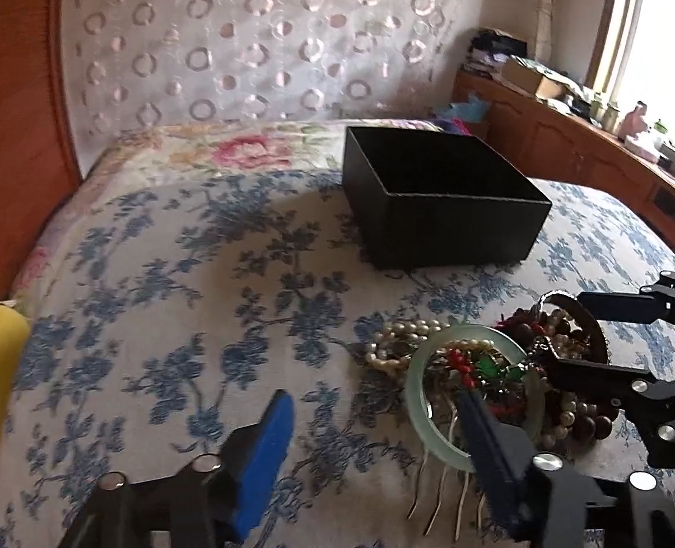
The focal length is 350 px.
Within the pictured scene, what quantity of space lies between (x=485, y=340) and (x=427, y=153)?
205mm

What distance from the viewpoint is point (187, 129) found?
119.5 cm

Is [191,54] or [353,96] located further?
[353,96]

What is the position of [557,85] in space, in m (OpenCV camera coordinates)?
(1.089, -1.024, 1.325)

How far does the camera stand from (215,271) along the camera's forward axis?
0.218m

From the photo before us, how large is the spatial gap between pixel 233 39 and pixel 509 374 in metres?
2.061

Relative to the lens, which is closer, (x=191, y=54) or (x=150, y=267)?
(x=150, y=267)

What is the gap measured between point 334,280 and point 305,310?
0.101 ft

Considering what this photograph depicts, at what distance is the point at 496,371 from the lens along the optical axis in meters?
0.143

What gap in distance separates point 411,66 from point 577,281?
2078mm

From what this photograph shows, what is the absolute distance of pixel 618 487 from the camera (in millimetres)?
49

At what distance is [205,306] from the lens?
0.195 metres

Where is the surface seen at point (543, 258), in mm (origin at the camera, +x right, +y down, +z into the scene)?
(169, -16, 250)

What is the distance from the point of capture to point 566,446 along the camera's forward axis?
0.432ft

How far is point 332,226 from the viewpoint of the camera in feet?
0.852

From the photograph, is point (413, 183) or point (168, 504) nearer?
point (168, 504)

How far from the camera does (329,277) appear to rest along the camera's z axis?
21.8cm

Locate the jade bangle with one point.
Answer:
(471, 393)
